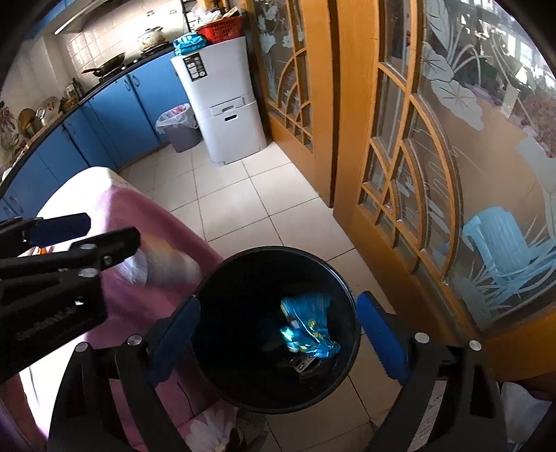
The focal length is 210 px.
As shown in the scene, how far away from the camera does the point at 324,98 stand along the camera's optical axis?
0.522 m

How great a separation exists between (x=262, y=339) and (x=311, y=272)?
0.683 feet

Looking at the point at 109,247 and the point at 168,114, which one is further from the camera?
the point at 168,114

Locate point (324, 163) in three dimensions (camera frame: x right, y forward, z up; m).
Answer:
(0.170, 0.741, 0.263)

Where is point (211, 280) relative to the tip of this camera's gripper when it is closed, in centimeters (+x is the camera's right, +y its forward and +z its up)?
(-9.0, 14.9, -2.5)

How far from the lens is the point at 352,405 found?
479mm

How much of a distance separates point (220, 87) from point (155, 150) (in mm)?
979

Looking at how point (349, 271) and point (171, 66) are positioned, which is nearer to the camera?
point (349, 271)

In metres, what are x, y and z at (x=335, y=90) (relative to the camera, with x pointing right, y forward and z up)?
(0.156, 0.468, 0.391)

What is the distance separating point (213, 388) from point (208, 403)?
81mm

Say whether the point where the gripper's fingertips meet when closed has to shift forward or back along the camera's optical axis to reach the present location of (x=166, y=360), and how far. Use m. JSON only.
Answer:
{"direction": "back", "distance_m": 0.061}

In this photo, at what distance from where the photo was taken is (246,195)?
1.008 m

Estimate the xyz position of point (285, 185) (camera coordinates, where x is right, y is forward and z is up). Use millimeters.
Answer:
(39, 1008, 243)

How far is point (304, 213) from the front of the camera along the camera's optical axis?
2.950 feet

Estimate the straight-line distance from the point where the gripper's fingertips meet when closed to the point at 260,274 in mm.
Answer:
202

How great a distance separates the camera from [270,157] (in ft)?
3.758

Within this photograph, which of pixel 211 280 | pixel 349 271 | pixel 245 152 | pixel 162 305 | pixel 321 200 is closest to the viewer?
pixel 162 305

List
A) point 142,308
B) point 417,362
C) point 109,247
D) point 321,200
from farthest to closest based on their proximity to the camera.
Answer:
point 321,200, point 142,308, point 109,247, point 417,362

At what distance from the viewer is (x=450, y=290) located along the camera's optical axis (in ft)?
1.161

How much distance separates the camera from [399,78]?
26.3 cm

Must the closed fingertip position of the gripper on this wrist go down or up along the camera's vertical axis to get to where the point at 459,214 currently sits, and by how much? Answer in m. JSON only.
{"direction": "up", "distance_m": 0.076}

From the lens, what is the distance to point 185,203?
1.058 meters

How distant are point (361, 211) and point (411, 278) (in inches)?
10.10

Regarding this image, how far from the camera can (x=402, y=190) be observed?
1.409ft

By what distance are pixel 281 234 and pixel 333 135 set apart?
43.0 cm

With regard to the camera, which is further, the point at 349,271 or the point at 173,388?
the point at 349,271

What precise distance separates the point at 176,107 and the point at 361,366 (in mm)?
1852
